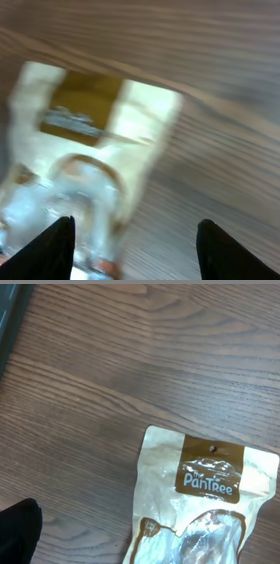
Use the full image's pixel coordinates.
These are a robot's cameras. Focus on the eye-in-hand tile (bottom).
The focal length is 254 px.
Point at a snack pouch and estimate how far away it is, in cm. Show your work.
Position in the image: (208, 478)
Endpoints: (134, 494), (257, 512)
Span in the image = √((257 - 134)² + (512 - 494)²) = 124 px
Actual span ≈ 14.0 cm
Depth = focal length × actual span / span in the image = 254 × 14.0 / 124 = 28.7 cm
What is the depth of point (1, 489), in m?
0.290
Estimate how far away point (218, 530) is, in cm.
26.8
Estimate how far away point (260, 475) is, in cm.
27.8
